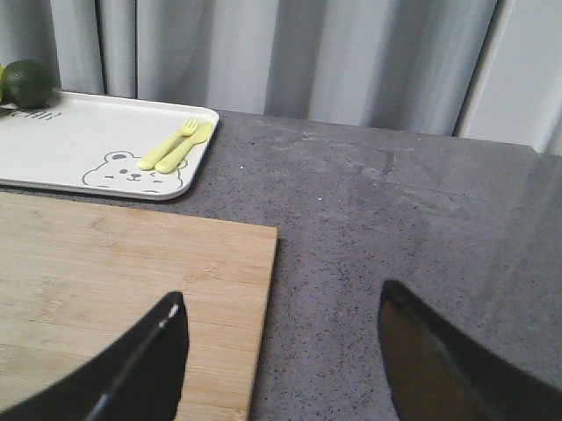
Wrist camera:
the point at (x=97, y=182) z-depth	0.507 metres
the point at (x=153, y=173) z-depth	0.538 metres
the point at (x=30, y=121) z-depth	0.623 metres
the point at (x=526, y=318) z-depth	0.389 metres
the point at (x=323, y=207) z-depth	0.514 metres
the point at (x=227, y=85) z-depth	0.743 metres
